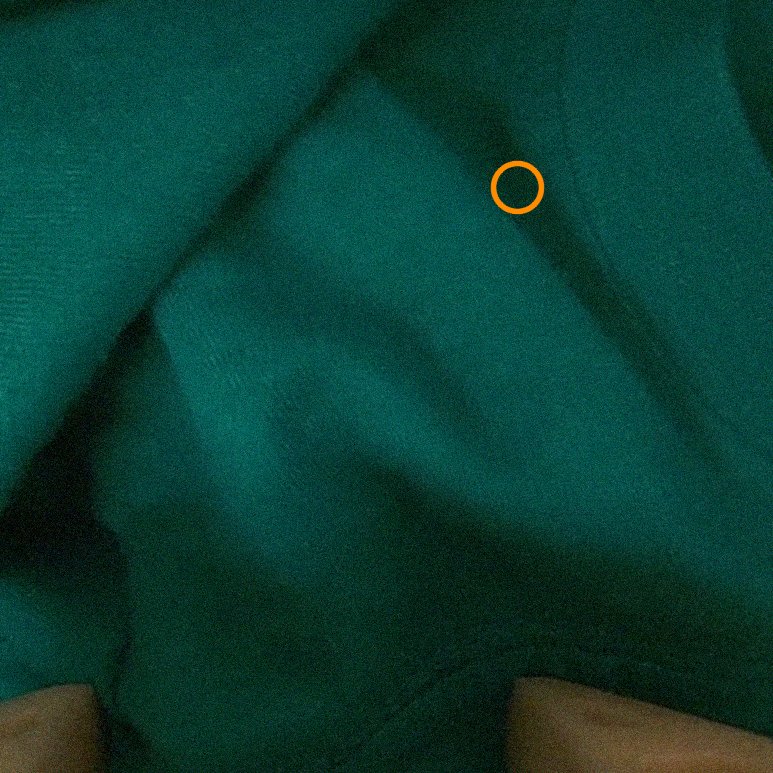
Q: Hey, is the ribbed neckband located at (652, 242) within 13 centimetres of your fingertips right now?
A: Yes
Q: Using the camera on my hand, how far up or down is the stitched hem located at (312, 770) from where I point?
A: Down: 0.2 centimetres
